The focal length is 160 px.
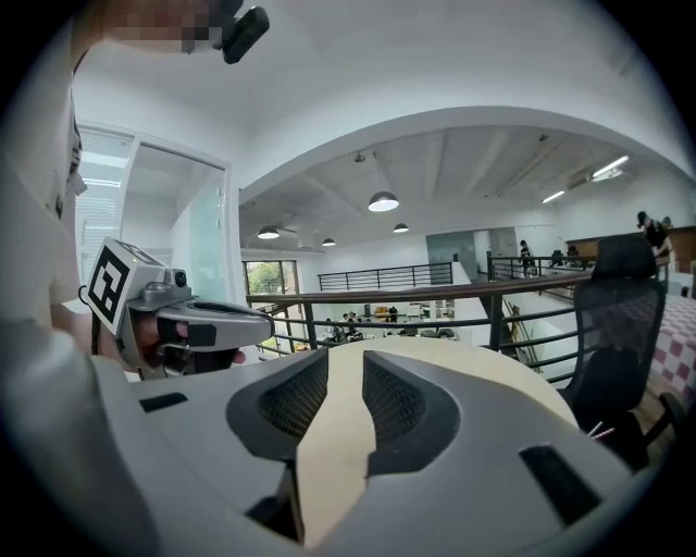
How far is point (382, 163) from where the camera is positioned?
366.6cm

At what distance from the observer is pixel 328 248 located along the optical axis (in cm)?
785.7

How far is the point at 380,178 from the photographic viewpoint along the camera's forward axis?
4.150m

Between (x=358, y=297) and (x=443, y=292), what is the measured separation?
1.809 ft

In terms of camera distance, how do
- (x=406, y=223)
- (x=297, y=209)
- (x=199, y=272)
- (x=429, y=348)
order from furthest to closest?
1. (x=406, y=223)
2. (x=297, y=209)
3. (x=199, y=272)
4. (x=429, y=348)

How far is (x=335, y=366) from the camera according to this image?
674mm

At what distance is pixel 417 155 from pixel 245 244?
5242 mm

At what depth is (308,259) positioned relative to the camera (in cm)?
789.6

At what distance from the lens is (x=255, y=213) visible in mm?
4500

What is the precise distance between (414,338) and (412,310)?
9.163m

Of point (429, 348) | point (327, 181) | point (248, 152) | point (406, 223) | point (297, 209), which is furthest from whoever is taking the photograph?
point (406, 223)

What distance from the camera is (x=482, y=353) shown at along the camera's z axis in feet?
1.820

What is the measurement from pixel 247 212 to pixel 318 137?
169.28 inches

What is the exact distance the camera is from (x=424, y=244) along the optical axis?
622.4 centimetres

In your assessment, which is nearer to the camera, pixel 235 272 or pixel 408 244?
pixel 235 272

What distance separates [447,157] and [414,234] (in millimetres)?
3384

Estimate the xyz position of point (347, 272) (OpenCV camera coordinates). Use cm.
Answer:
(4.5, -9.1, 754.0)

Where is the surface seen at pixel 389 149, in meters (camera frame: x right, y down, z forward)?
(0.980, -2.823, 3.132)

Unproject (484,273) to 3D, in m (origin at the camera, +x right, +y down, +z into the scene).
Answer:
(5.701, -0.036, 5.633)

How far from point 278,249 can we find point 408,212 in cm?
509.4

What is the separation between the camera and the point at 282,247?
5461 millimetres

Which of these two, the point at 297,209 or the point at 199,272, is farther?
the point at 297,209

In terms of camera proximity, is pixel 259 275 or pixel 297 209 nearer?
pixel 297 209
